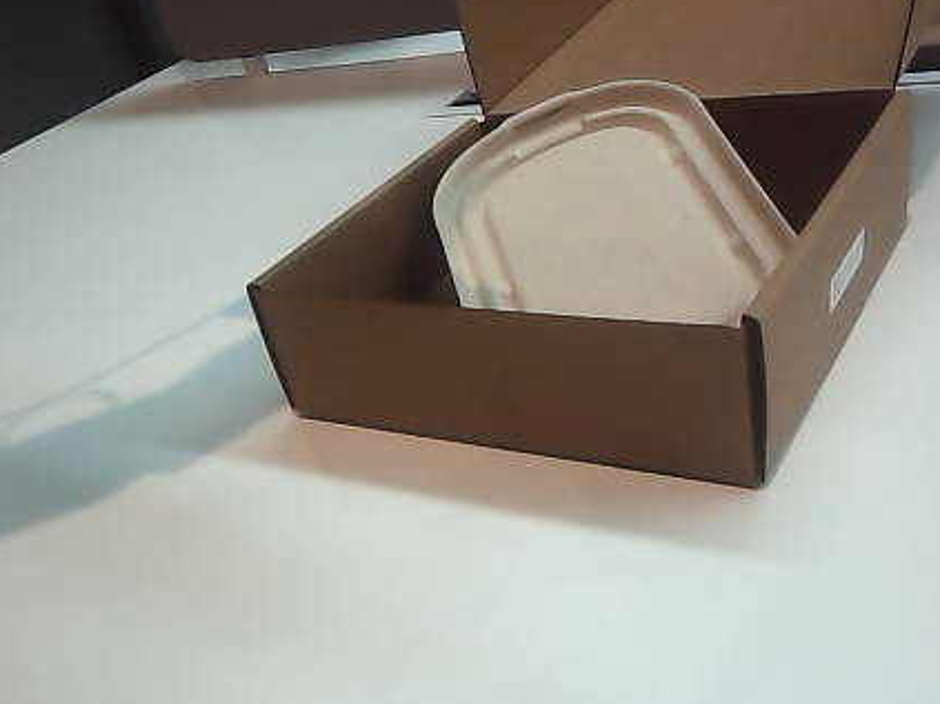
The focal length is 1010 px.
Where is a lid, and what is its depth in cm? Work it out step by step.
Position in the image: (610, 200)
Edge pixels: (439, 188), (776, 209)
Span in the image = √((776 − 439)² + (209 − 188)²) = 338 px
Actual span ≈ 14.9 cm
Distance = focal length × actual span / span in the image = 1010 × 14.9 / 338 = 44.5 cm
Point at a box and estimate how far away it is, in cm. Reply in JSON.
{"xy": [787, 18], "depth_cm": 50.5}
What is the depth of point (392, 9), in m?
0.860
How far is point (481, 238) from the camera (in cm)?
44.8
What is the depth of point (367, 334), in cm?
38.6
